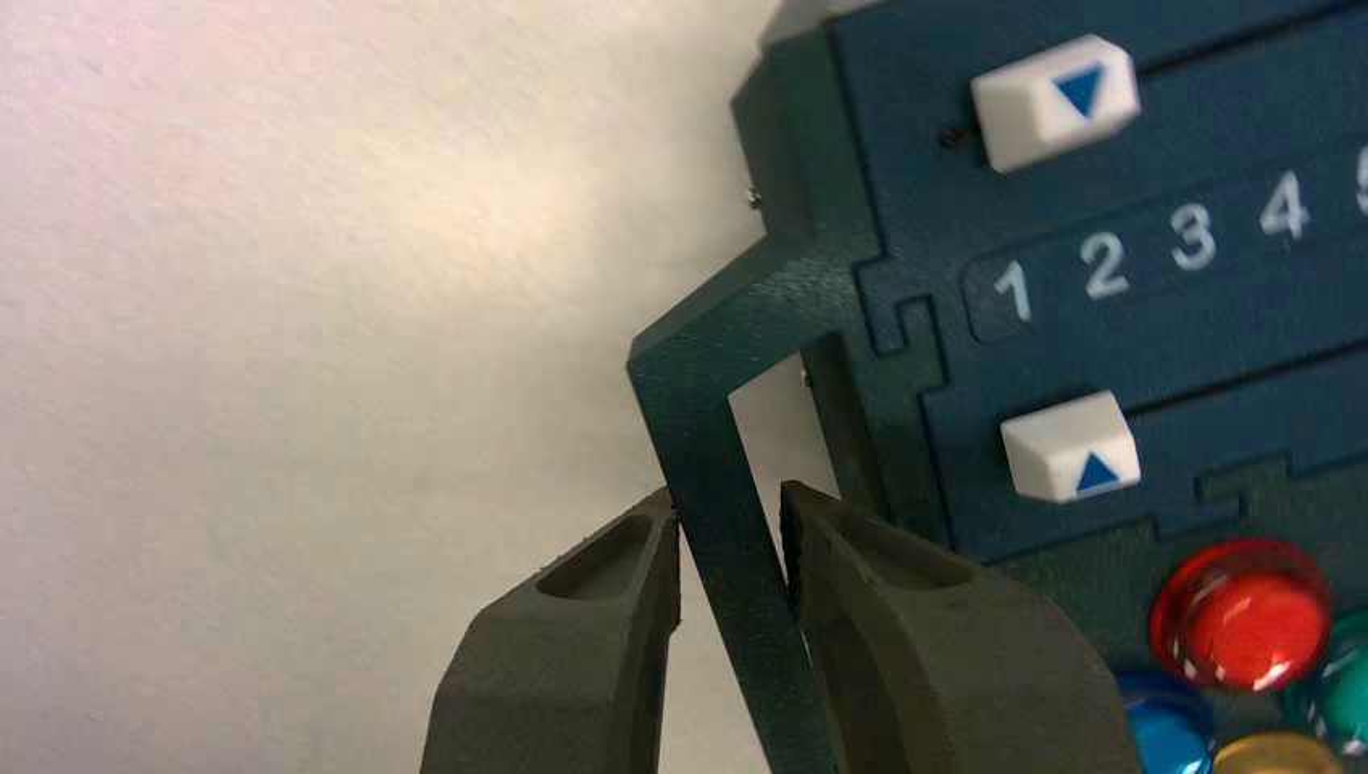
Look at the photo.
What would you say the width of the top switch at (1057,100) is? Report lengths in mm. Just the number. 14
Determine the distance from the white label at (1104,250) to the top switch at (1057,100). Report lengths in mm. Just the number. 29
